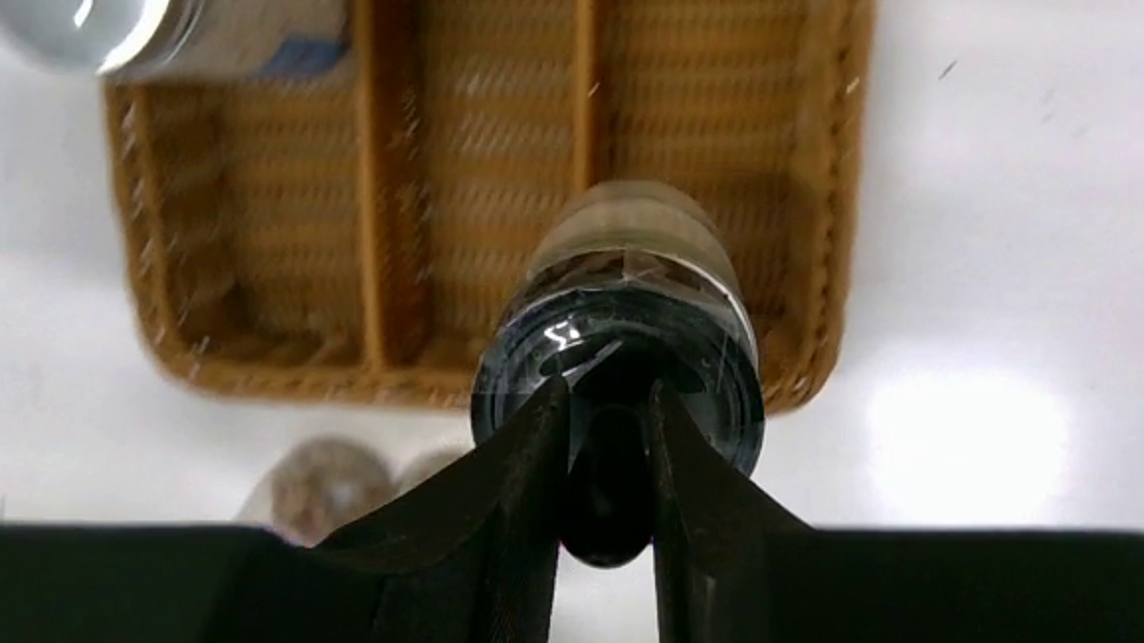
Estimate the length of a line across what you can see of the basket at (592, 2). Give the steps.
True span ≈ 29.1 cm
Edge pixels: (107, 109), (859, 118)
Apparent span = sqrt((859 - 107)^2 + (118 - 109)^2) = 752 px
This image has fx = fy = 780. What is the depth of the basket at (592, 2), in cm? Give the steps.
Depth = focal length * true span / apparent span = 780 * 29.1 / 752 = 30.2 cm
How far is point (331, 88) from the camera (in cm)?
34.8
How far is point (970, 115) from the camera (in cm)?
34.6
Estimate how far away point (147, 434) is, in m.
0.403
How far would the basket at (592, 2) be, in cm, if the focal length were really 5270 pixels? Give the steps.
Depth = focal length * true span / apparent span = 5270 * 29.1 / 752 = 203.9 cm
